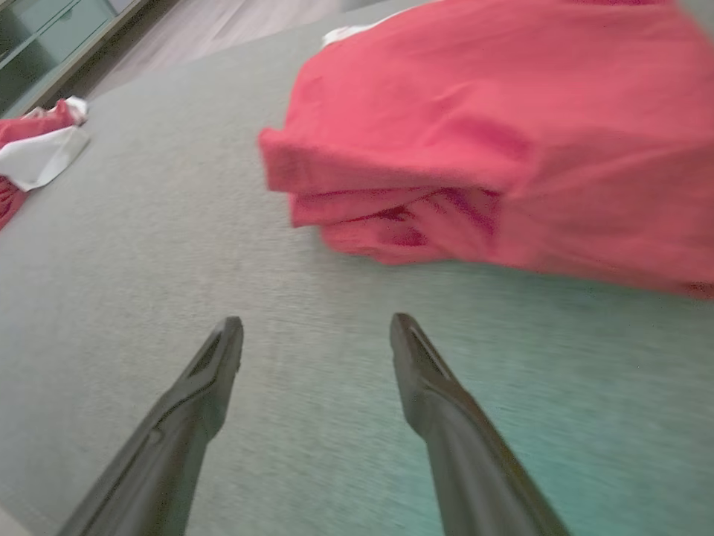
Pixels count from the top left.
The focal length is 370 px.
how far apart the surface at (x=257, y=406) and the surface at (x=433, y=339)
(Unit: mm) About 78 mm
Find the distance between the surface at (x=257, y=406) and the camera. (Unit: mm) About 149 mm
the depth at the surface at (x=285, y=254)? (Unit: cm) About 18.2 cm
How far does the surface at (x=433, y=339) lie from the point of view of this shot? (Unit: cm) About 14.0 cm
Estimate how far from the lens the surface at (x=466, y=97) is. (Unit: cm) About 13.8 cm
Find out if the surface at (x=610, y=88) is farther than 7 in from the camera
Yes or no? No
